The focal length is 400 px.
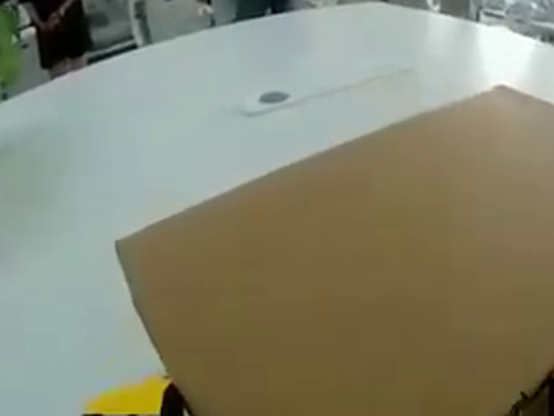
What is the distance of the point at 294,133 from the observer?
1.424ft

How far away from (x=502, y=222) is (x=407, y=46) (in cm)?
64.4

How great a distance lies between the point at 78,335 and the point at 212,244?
0.166 meters

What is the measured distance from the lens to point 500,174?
172mm

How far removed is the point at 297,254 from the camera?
14.8cm

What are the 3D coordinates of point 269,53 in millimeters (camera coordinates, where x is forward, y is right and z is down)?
(710, -23, -286)

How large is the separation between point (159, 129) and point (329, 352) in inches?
17.22

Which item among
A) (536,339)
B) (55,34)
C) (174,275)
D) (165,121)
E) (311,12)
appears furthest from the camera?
(55,34)

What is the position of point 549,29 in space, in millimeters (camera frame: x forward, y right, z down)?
(2526, 2198, -1548)

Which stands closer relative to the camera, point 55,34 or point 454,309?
point 454,309

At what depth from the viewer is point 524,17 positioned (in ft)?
9.162

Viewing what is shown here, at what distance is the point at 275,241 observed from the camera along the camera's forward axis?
154 mm

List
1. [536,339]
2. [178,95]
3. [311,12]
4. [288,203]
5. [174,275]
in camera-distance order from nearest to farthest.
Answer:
[536,339] → [174,275] → [288,203] → [178,95] → [311,12]

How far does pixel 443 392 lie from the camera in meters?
0.096

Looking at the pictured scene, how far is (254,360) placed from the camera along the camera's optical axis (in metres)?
0.114

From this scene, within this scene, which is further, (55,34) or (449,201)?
(55,34)

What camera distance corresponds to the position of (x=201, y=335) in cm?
12.4

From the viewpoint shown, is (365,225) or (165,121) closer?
(365,225)

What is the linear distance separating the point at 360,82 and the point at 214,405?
0.519m

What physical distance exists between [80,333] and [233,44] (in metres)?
0.708

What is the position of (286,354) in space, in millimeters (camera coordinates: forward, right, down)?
(114, 1, 44)

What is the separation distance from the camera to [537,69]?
0.567m

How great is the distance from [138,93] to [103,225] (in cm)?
35.3
